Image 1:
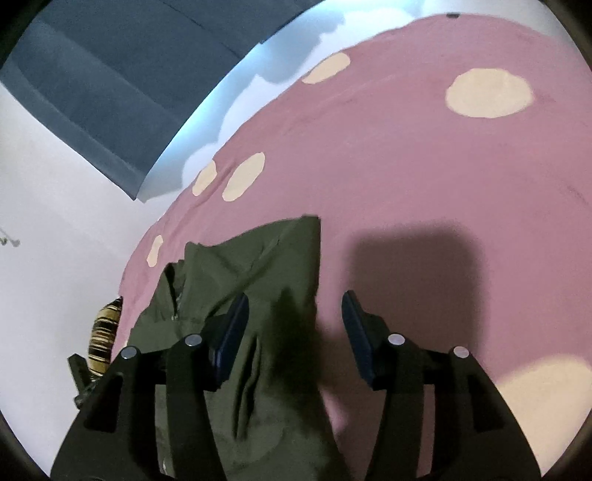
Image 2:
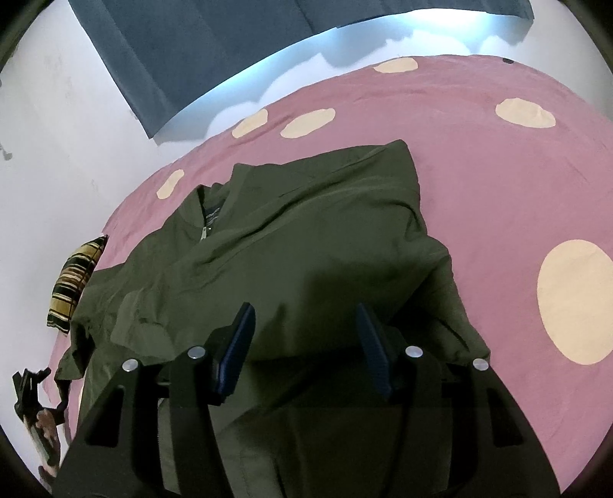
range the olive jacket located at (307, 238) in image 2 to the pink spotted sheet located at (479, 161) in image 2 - 19 cm
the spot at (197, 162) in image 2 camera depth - 51 cm
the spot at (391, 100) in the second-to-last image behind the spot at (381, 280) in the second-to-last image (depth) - 7 cm
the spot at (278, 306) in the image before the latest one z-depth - 17 cm
